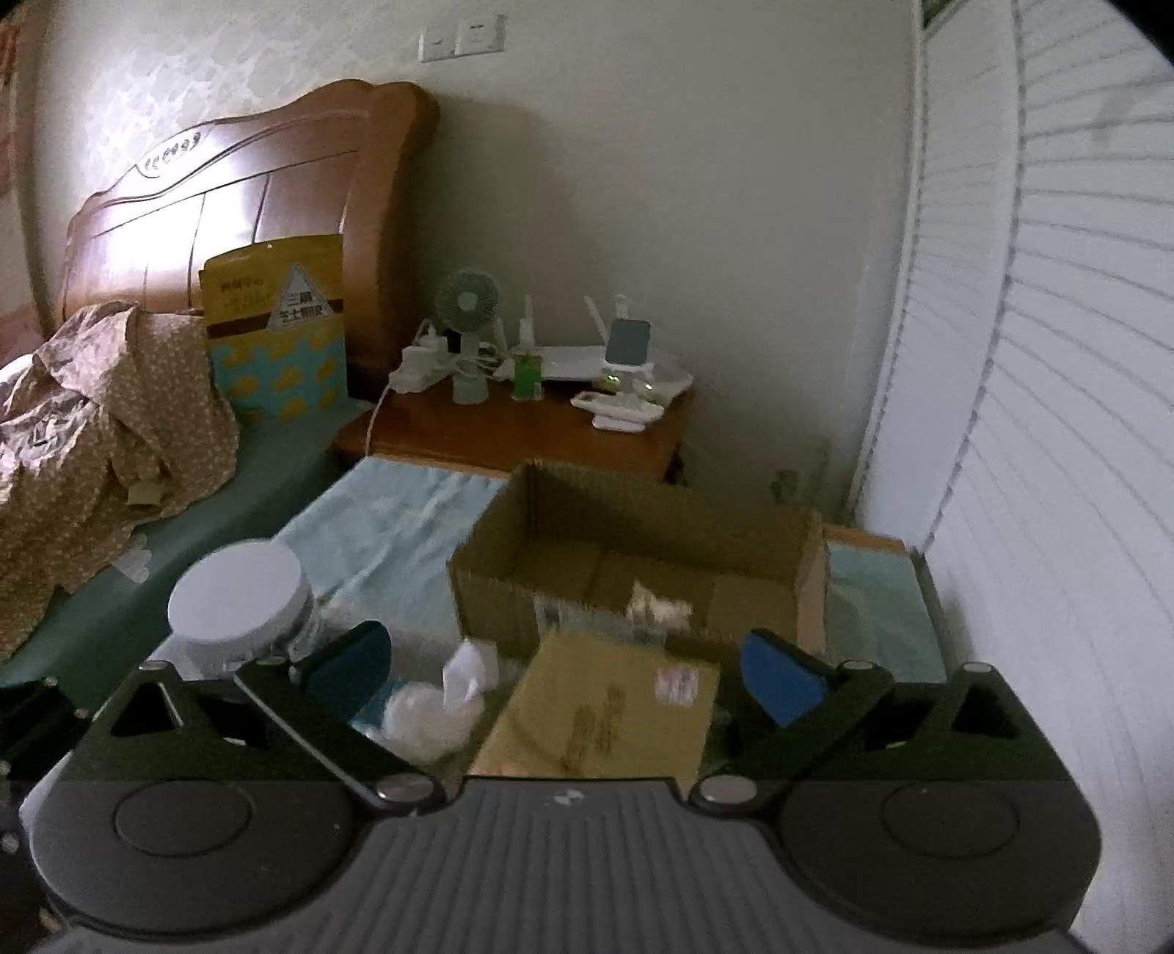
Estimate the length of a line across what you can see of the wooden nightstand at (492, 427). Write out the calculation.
Actual size ≈ 45.3 cm
Opposite edges: (375, 424), (683, 433)
Size in pixels = √((683 - 375)² + (433 - 424)²) = 308 px
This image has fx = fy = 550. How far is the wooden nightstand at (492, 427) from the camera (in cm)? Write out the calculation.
Depth = focal length · actual size / size in pixels = 550 · 45.3 / 308 = 80.9 cm
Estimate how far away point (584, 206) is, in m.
0.854
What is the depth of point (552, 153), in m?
0.817
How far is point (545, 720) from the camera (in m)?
0.232
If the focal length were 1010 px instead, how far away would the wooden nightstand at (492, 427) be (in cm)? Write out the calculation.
Depth = focal length · actual size / size in pixels = 1010 · 45.3 / 308 = 148.5 cm
